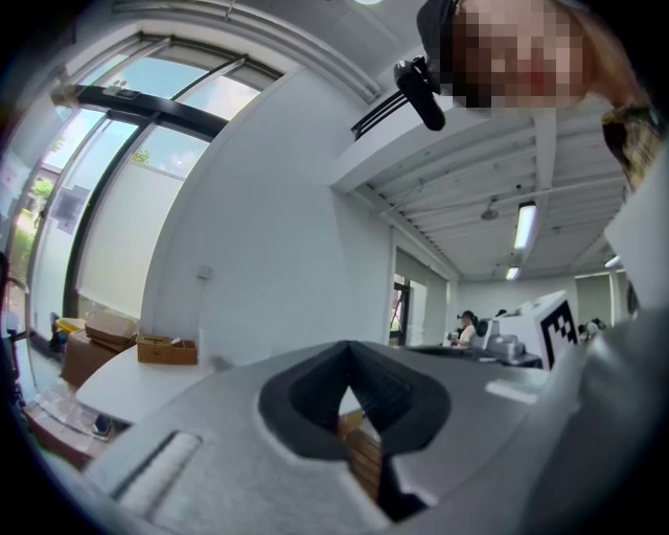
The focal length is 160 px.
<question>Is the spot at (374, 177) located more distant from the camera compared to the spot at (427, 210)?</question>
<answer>No.</answer>
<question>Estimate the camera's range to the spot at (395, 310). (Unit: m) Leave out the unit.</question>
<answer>2.68</answer>
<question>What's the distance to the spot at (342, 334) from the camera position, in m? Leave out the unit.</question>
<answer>1.54</answer>
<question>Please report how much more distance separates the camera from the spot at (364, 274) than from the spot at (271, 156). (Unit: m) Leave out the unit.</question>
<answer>0.62</answer>
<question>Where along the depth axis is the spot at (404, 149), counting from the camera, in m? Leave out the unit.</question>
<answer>1.08</answer>
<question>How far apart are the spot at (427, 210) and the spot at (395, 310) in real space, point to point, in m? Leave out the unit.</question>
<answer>1.75</answer>
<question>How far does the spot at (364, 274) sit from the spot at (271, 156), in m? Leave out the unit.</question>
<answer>1.57</answer>
